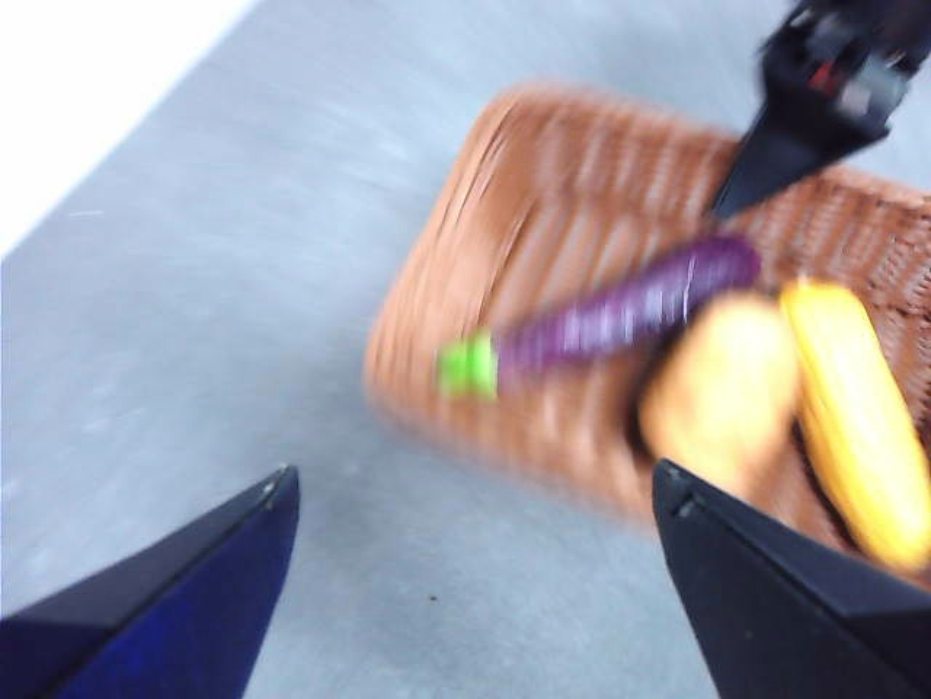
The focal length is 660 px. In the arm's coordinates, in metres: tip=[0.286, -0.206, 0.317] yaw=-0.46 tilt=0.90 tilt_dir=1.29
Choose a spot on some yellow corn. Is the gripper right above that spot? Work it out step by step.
Yellow corn: pixel (867, 457)
Where the gripper would land: (590, 648)
Offset right in the picture ≈ 0.138 m
Offset up in the picture ≈ 0.065 m
Picture right, in the arm's axes = (cos(yaw), sin(yaw)) = (cos(-0.46), sin(-0.46)) = (0.896, -0.444)
Picture up, in the arm's axes = (-sin(yaw), cos(yaw)) = (0.444, 0.896)
Move = offset right * picture right + offset up * picture up = 0.138 * (0.896, -0.444) + 0.065 * (0.444, 0.896) = (0.153, -0.003) m
New position = tip + move = (0.286, -0.206) + (0.153, -0.003) = (0.439, -0.209) m
Distance to move = sqrt(0.153^2 + (-0.003)^2) = 0.153 m
Lined up (within 0.02 m)? 0.153 >= 0.02, so no
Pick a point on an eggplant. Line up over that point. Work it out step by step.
Eggplant: pixel (655, 302)
Where the gripper would land: (590, 648)
Offset right in the picture ≈ 0.056 m
Offset up in the picture ≈ 0.152 m
Picture right, in the arm's axes = (cos(yaw), sin(yaw)) = (cos(-0.46), sin(-0.46)) = (0.896, -0.444)
Picture up, in the arm's axes = (-sin(yaw), cos(yaw)) = (0.444, 0.896)
Move = offset right * picture right + offset up * picture up = 0.056 * (0.896, -0.444) + 0.152 * (0.444, 0.896) = (0.118, 0.111) m
New position = tip + move = (0.286, -0.206) + (0.118, 0.111) = (0.404, -0.095) m
Distance to move = sqrt(0.118^2 + 0.111^2) = 0.162 m
Already lined up (within 0.02 m)? 0.162 >= 0.02, so no
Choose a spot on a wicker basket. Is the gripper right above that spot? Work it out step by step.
Wicker basket: pixel (570, 188)
Where the gripper would land: (590, 648)
Offset right in the picture ≈ 0.018 m (measured in the arm's xy plane; from this camera angle, the point appears left of the landing spot)
Offset up in the picture ≈ 0.242 m
Picture right, in the arm's axes = (cos(yaw), sin(yaw)) = (cos(-0.46), sin(-0.46)) = (0.896, -0.444)
Picture up, in the arm's axes = (-sin(yaw), cos(yaw)) = (0.444, 0.896)
Move = offset right * picture right + offset up * picture up = 0.018 * (0.896, -0.444) + 0.242 * (0.444, 0.896) = (0.124, 0.209) m
New position = tip + move = (0.286, -0.206) + (0.124, 0.209) = (0.410, 0.003) m
Distance to move = sqrt(0.124^2 + 0.209^2) = 0.243 m
Lined up (within 0.02 m)? 0.243 >= 0.02, so no
